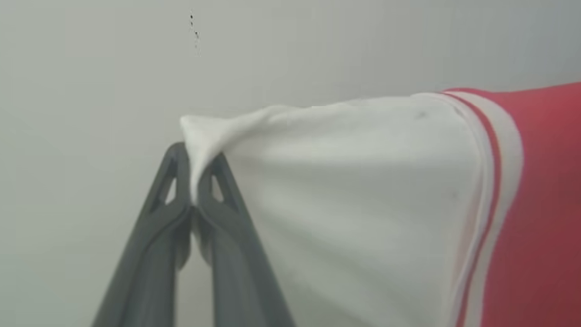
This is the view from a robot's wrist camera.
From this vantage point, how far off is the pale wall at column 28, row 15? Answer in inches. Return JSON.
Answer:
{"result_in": 17.0}
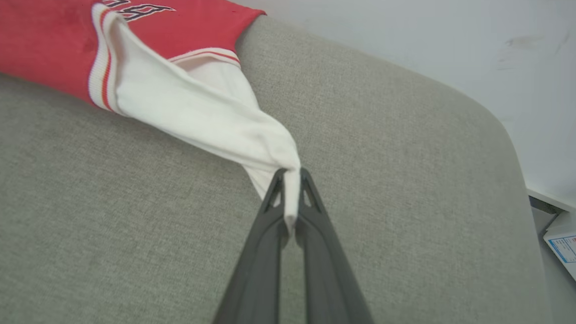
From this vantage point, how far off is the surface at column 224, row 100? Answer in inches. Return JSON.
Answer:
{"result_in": 6.0}
